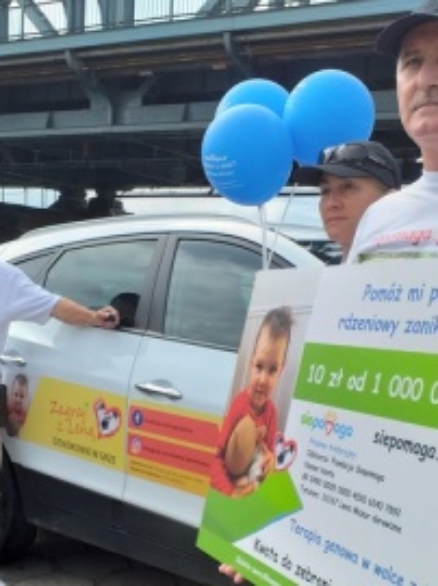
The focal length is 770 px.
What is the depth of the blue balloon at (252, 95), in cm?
343.6
